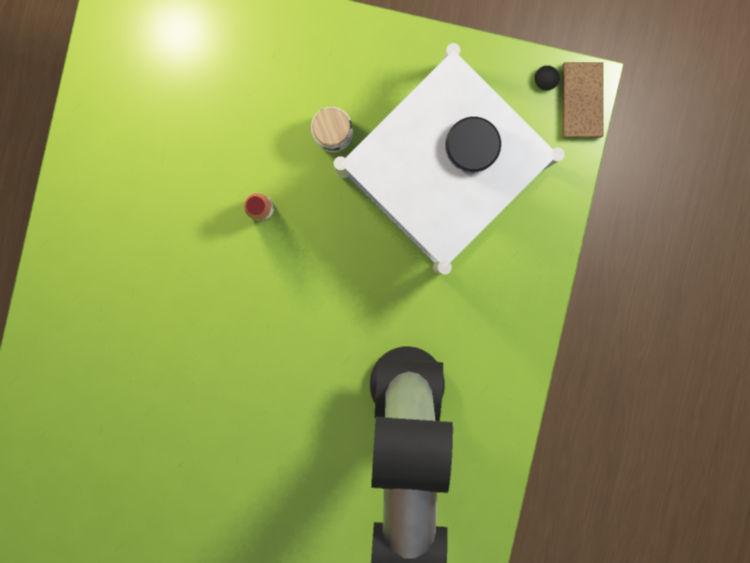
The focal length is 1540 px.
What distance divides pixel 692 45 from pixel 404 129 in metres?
1.210

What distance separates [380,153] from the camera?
7.805 ft

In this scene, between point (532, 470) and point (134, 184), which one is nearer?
point (134, 184)

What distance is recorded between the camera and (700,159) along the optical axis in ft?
11.036

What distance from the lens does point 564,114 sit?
257.6 centimetres

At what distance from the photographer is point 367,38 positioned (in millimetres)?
2609

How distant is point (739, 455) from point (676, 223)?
1.726ft

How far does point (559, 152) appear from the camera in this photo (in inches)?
93.66

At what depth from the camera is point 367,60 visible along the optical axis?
2.609 metres

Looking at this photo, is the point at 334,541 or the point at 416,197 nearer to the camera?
the point at 416,197

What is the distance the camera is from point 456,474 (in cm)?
261.7

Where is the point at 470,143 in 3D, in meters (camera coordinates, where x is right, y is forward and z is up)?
(0.145, 2.344, 0.211)

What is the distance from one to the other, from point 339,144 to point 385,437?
632 millimetres

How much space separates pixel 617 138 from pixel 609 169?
70mm

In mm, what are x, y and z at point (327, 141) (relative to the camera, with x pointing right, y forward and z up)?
(-77, 2491, 227)

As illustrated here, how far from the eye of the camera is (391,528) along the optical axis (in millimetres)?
2124

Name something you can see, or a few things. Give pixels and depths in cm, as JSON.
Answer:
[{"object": "box", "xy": [582, 99], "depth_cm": 257.5}, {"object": "ball", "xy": [547, 78], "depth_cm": 256.7}]

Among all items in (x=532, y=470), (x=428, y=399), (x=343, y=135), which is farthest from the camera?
(x=532, y=470)
